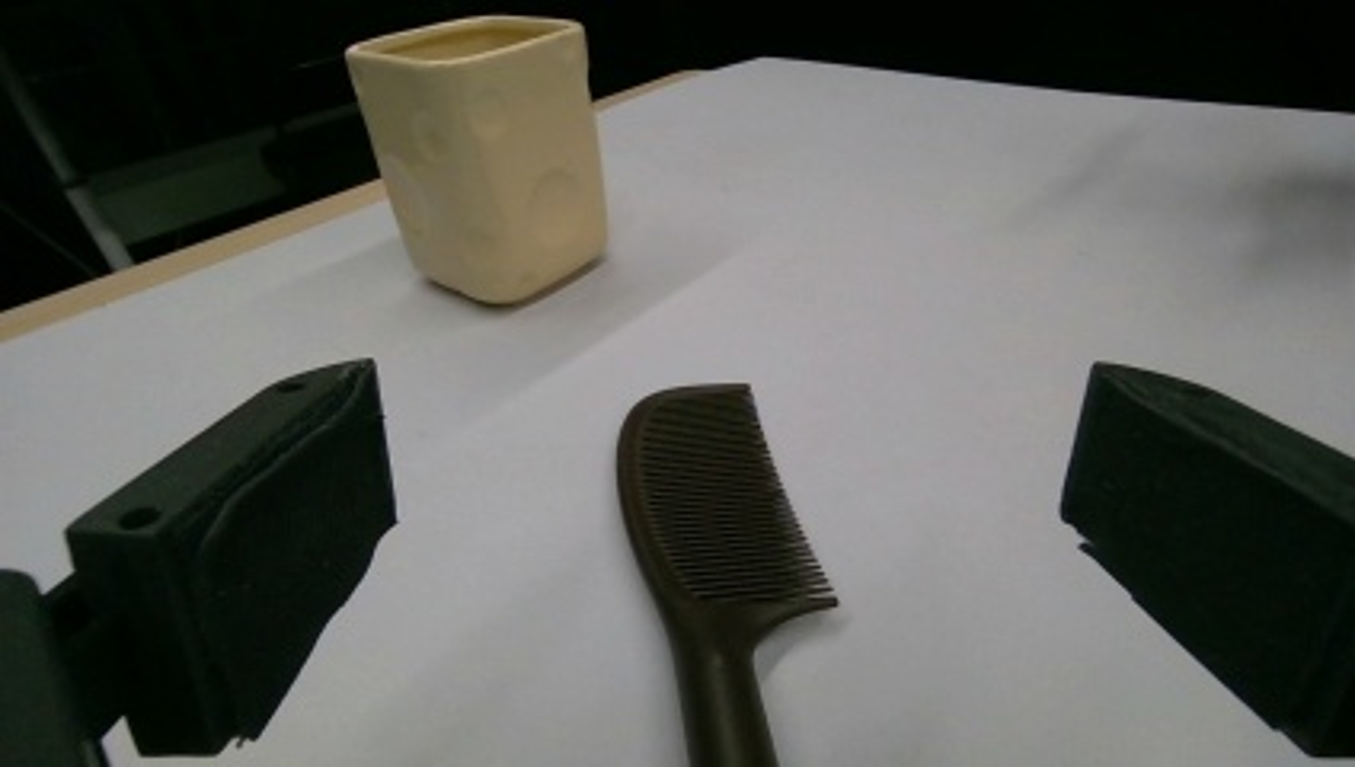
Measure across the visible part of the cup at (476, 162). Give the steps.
True span ≈ 9.8 cm
Opposite edges: (386, 182), (595, 136)
Span in pixels = √((595 - 386)² + (182 - 136)²) = 214 px
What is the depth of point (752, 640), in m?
0.17
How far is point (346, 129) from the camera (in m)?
1.33
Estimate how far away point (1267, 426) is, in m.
0.07
